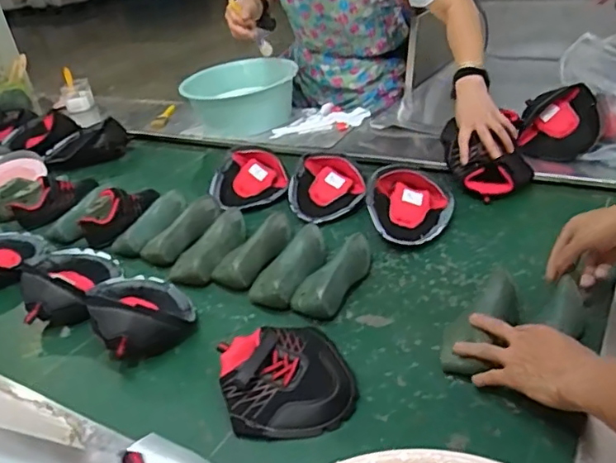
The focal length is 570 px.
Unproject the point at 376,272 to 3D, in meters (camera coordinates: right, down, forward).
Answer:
(0.113, 0.067, 0.935)

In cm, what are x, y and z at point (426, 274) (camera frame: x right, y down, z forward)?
(18.8, 6.9, 90.5)

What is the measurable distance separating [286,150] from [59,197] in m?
0.54

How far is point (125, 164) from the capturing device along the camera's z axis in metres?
1.49

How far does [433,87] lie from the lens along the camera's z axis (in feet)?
5.16

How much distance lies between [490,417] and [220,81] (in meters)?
1.25

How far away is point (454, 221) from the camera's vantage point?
1.02 metres

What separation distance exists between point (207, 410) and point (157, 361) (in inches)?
5.28

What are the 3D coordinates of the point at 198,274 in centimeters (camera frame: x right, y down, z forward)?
(-18.2, 7.2, 94.6)

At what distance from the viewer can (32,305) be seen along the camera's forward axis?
88.0 cm

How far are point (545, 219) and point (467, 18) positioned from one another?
1.811ft

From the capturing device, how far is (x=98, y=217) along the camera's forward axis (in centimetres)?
110.7

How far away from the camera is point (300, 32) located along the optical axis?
1.52m

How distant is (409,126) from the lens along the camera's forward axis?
1.38 metres

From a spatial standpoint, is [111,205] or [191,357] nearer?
[191,357]

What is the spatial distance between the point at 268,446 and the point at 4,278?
2.087 ft

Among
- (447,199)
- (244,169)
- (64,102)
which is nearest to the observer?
(447,199)

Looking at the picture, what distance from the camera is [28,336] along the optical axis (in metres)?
0.89

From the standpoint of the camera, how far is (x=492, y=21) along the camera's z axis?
5.703 ft

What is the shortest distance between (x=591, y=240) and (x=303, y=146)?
31.92 inches

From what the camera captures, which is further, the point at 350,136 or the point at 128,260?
the point at 350,136

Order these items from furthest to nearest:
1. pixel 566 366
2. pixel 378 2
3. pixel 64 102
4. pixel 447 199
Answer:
1. pixel 64 102
2. pixel 378 2
3. pixel 447 199
4. pixel 566 366

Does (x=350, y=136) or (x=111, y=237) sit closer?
(x=111, y=237)
